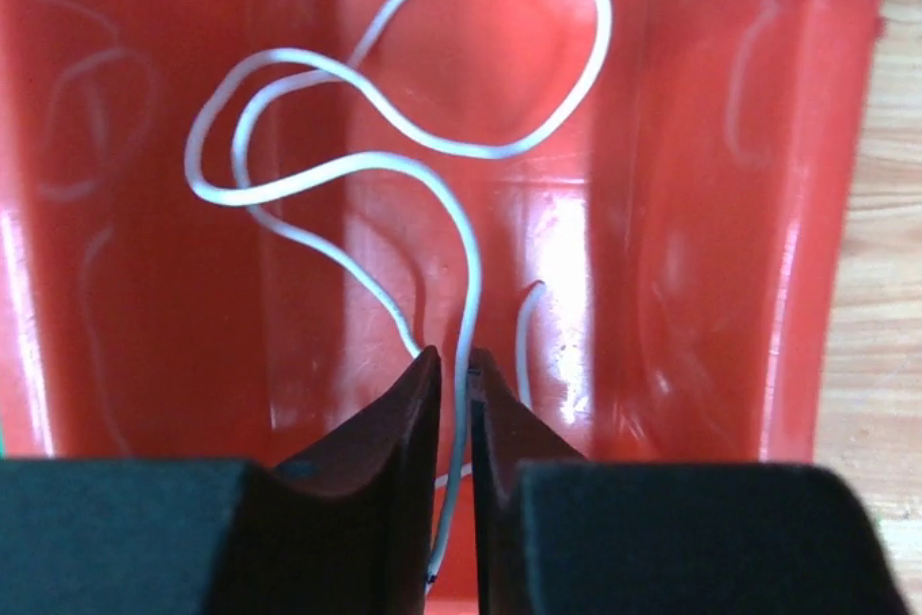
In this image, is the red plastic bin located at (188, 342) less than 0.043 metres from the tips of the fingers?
no
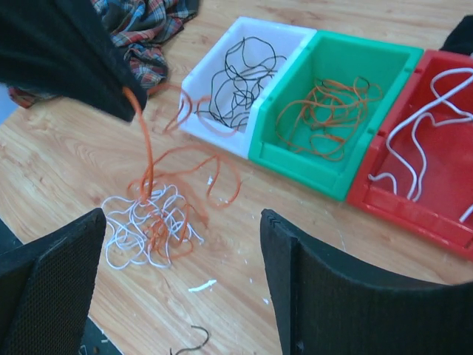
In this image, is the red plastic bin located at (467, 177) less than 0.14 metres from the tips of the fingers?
no
